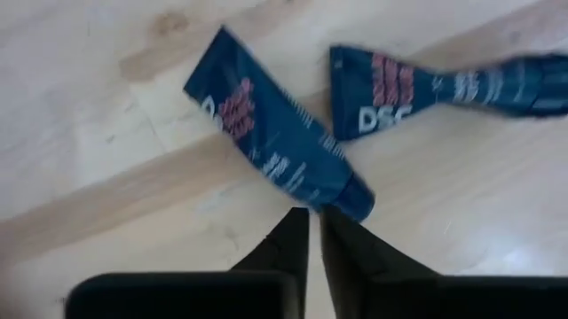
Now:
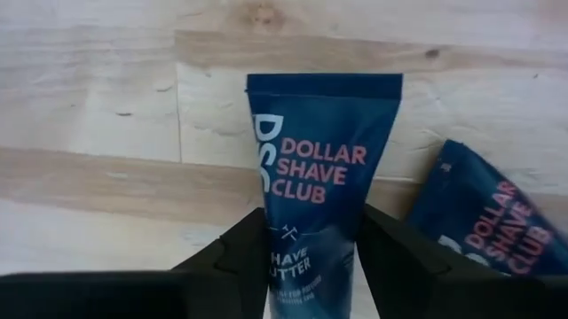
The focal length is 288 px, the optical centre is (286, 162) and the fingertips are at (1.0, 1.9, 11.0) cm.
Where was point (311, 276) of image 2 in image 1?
[296, 167]
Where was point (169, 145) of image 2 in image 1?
[151, 145]
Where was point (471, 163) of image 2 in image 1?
[350, 54]
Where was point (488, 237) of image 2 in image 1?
[384, 92]
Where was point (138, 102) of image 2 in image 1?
[115, 125]
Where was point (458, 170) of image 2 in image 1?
[345, 60]
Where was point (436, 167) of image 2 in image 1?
[333, 69]
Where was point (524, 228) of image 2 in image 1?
[396, 75]
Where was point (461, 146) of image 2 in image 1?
[338, 46]
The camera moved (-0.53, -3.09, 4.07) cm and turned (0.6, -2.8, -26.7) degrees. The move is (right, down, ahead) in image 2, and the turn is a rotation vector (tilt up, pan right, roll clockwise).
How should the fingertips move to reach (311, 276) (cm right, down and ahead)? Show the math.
In image 1: (296, 167)
Lens distortion: small
Corrected for the turn = (296, 167) rotated by (-0.6, 2.8, 26.7) degrees = (306, 177)
Disparity in y = 177 − 276 = -99 px
Pixels from centre = 177 − 162 = 15 px
Depth = (focal length × move down − pixels from centre × move ahead) ÷ disparity = (288 × (-3.09) − 15 × 4.07) ÷ (-99) = (-889.92 − 61.05) ÷ (-99) = -950.97 ÷ (-99) = 9.6 cm
Right of the camera = (x − centre x) × depth ÷ focal length = (311 − 286) × 9.6 ÷ 288 = 0.8 cm
Down from the camera = (y − centre y) × depth ÷ focal length = (276 − 162) × 9.6 ÷ 288 = 3.8 cm
From the fingertips = (right, down, depth) − fingertips = (0.8, 3.8, 9.6) − (1.0, 1.9, 11.0) = (-0.2, 1.9, -1.4) cm
Between the fingers? maybe
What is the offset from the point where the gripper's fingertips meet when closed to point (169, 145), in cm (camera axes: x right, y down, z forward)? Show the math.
In image 1: (151, 145)
Lens distortion: small
Corrected for the turn = (151, 145) rotated by (-0.6, 2.8, 26.7) degrees = (188, 94)
Disparity in y = 94 − 145 = -51 px
Pixels from centre = 94 − 162 = -68 px
Depth = (focal length × move down − pixels from centre × move ahead) ÷ disparity = (288 × (-3.09) − (-68) × 4.07) ÷ (-51) = (-889.92 − (-276.76)) ÷ (-51) = -613.16 ÷ (-51) = 12.0 cm
Right of the camera = (x − centre x) × depth ÷ focal length = (169 − 286) × 12.0 ÷ 288 = -4.9 cm
Down from the camera = (y − centre y) × depth ÷ focal length = (145 − 162) × 12.0 ÷ 288 = -0.7 cm
From the fingertips = (right, down, depth) − fingertips = (-4.9, -0.7, 12.0) − (1.0, 1.9, 11.0) = (-5.9, -2.6, 1.0) cm
Between the fingers? no
